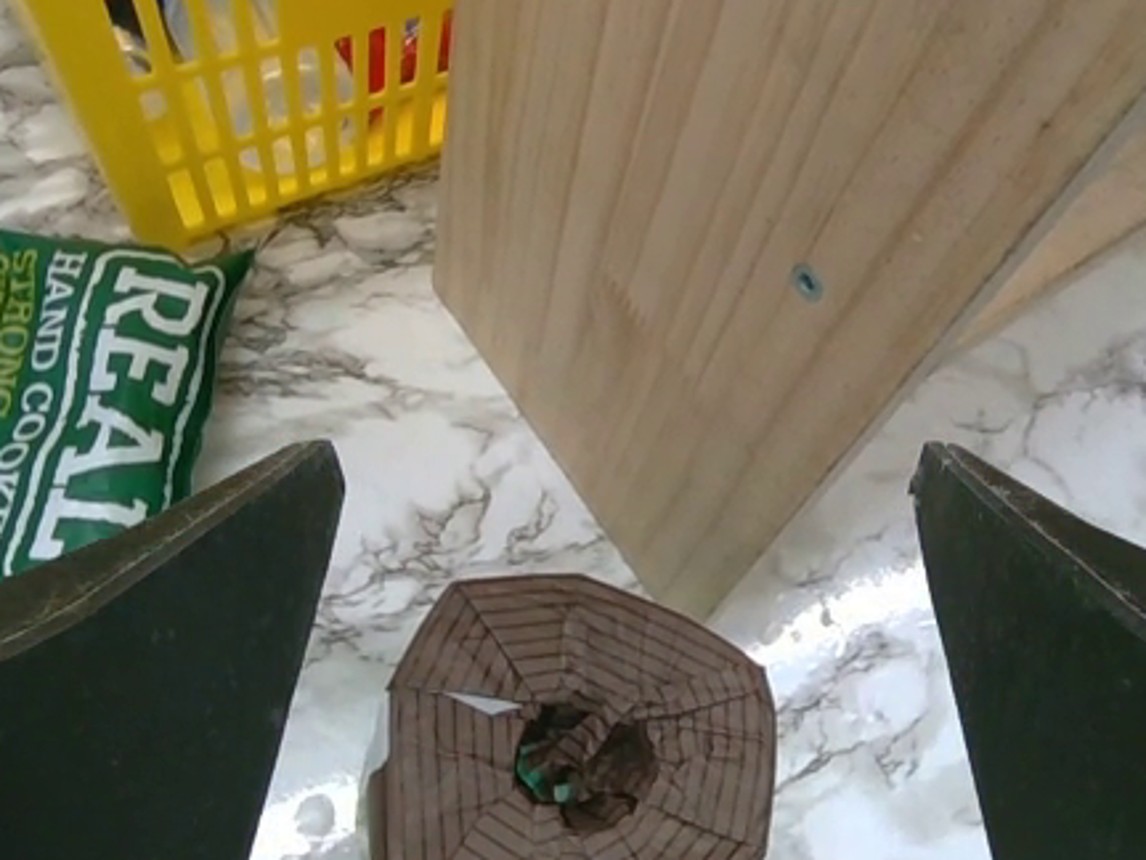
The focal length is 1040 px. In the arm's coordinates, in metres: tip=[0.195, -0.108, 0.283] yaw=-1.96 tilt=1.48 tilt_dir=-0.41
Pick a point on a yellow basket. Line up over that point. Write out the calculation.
Yellow basket: pixel (298, 80)
Spot straight below the gripper: (510, 742)
Error right in the picture ~ -0.101 m
Error up in the picture ~ 0.245 m
Picture right, in the arm's axes = (cos(yaw), sin(yaw)) = (cos(-1.96), sin(-1.96)) = (-0.379, -0.925)
Picture up, in the arm's axes = (-sin(yaw), cos(yaw)) = (0.925, -0.379)
Move = error right * picture right + error up * picture up = -0.101 * (-0.379, -0.925) + 0.245 * (0.925, -0.379) = (0.265, 0.001) m
Target = tip + move = (0.195, -0.108) + (0.265, 0.001) = (0.460, -0.107) m
Distance to move = sqrt(0.265**2 + 0.001**2) = 0.265 m
Lined up before moving (within 0.02 m)? 0.265 >= 0.02, so no
